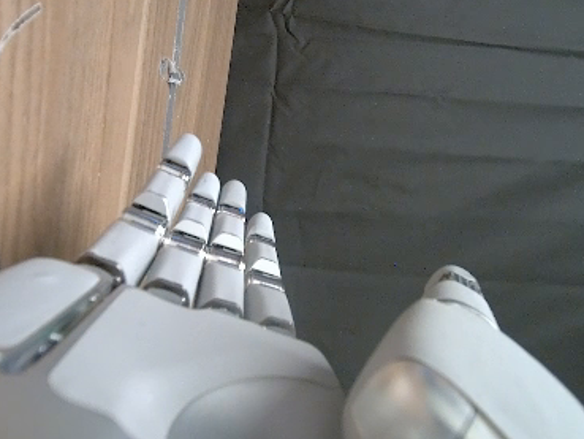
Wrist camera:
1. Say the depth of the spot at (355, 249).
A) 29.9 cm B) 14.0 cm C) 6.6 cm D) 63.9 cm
D
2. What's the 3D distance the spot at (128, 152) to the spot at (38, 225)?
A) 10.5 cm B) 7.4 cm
A
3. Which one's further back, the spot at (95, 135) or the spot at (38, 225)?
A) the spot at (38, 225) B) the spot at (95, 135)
B
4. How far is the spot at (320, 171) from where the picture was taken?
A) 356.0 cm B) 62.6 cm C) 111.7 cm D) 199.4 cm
B
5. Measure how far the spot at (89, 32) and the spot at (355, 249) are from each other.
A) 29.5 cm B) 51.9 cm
B
